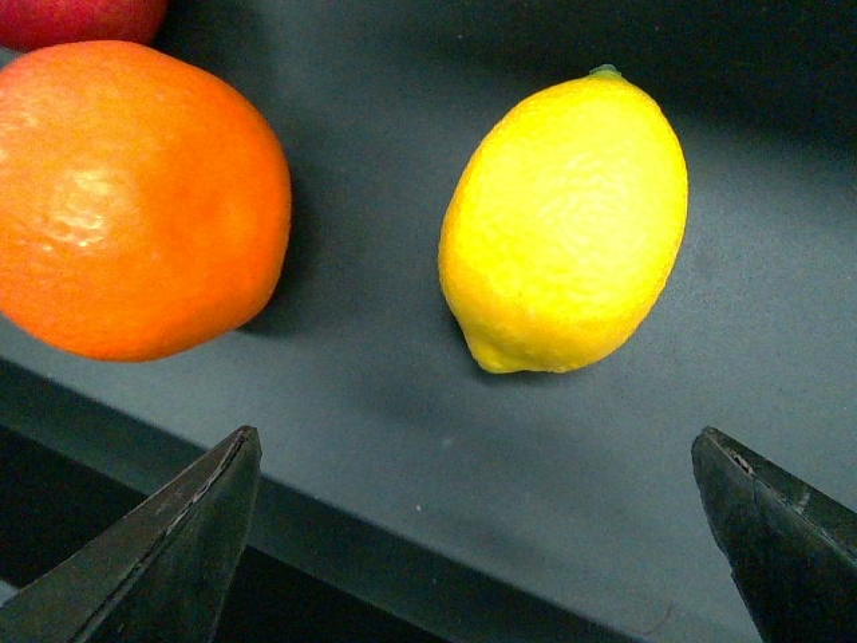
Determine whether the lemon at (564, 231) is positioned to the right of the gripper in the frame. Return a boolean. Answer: True
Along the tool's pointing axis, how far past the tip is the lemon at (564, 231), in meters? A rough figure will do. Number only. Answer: 0.05
